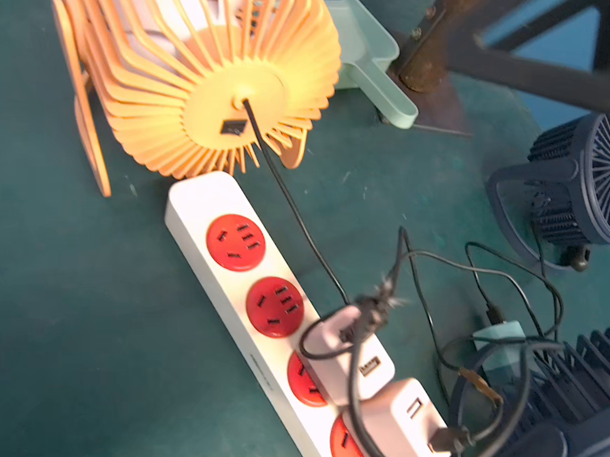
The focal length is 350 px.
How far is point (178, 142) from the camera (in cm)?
18.6
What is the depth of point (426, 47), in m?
0.351
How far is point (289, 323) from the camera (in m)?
0.201
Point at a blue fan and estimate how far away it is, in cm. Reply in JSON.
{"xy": [584, 173], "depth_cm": 31.6}
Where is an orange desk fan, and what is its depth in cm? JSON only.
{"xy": [192, 30], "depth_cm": 14.3}
